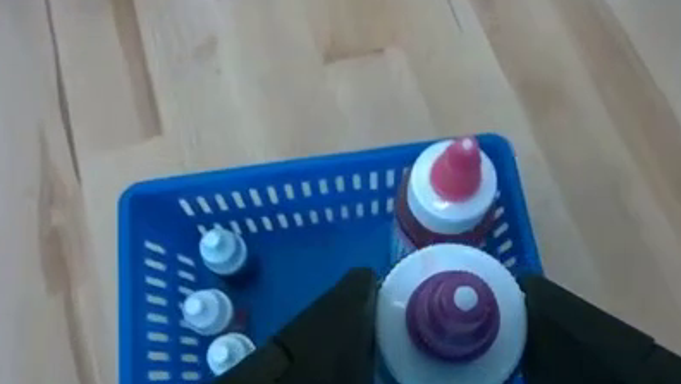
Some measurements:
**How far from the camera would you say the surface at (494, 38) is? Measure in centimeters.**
approx. 30 cm

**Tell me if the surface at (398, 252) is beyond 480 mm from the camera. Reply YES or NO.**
NO

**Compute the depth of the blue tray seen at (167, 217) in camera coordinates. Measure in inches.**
approx. 9 in

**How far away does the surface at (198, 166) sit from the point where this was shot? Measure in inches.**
approx. 11 in

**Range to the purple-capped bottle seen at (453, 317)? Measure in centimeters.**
approx. 9 cm

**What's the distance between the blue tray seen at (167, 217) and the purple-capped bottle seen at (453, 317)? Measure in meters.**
approx. 0.17 m

